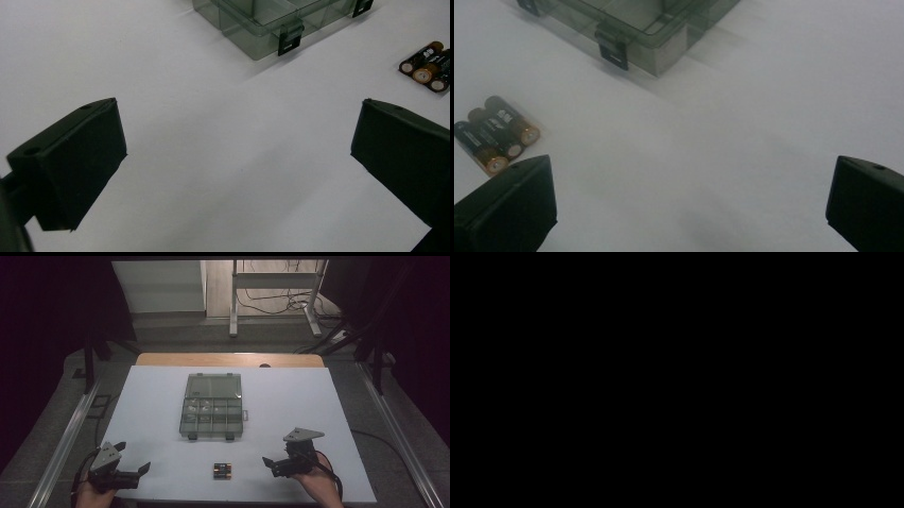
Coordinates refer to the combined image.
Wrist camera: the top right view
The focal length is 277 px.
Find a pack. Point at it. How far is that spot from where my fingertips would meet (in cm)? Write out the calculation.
Where the fingertips would meet: at (685, 167), depth ≈ 11.2 cm
Pack: at (495, 134), depth ≈ 18.6 cm
Forward = object depth − fingertip depth = 18.6 − 11.2 = 7.4 cm
Right of the fingertips ≈ -12.3 cm
Down from the fingertips ≈ -1.8 cm
Distance = √(forward² + right² + down²) = √(7.4² + (-12.3)² + (-1.8)²) = 14.5 cm
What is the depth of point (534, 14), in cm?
25.5
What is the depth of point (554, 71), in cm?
22.7
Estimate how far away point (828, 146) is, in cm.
17.5
